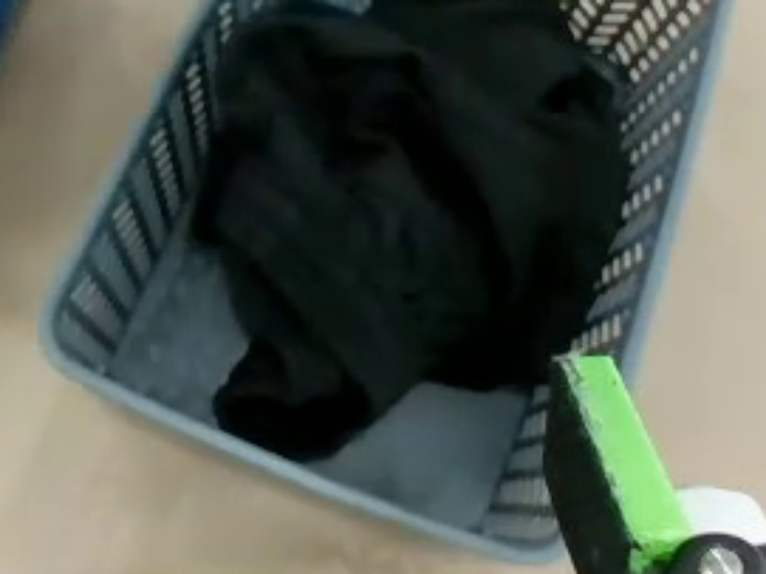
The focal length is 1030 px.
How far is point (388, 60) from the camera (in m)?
0.394
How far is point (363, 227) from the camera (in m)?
0.392
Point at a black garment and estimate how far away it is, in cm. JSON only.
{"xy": [416, 168], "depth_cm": 40.6}
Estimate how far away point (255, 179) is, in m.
0.391
